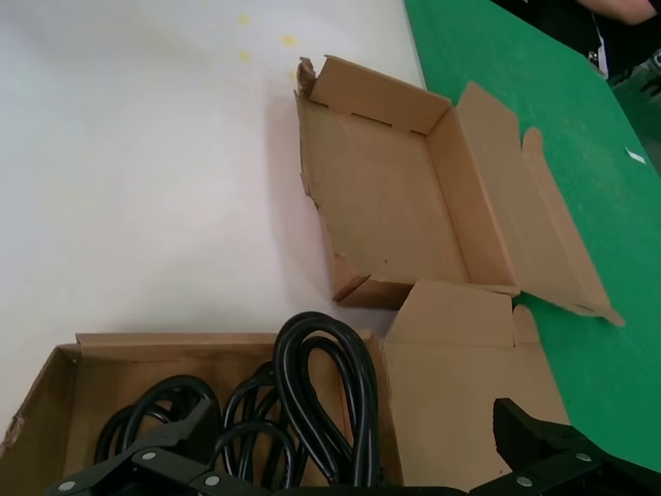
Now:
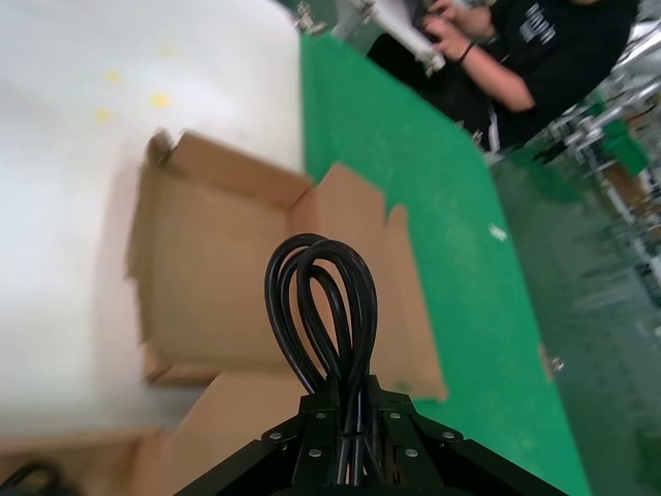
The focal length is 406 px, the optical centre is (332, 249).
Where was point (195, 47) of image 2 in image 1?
out of view
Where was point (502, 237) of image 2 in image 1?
[641, 161]
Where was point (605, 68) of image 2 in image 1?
out of view
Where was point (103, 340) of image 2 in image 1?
[289, 261]
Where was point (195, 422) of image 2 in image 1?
[401, 328]
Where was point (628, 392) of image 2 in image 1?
out of view
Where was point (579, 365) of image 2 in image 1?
out of view
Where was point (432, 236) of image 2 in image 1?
[569, 160]
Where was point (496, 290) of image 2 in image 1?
[648, 216]
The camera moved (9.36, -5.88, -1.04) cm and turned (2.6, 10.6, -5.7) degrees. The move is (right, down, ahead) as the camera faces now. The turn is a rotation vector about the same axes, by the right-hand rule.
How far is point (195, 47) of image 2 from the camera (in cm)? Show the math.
Match in image 1: out of view, so can't triangulate
Depth ≈ 57.9 cm
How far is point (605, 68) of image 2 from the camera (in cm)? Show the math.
Match in image 1: out of view, so can't triangulate
Depth ≈ 134.7 cm
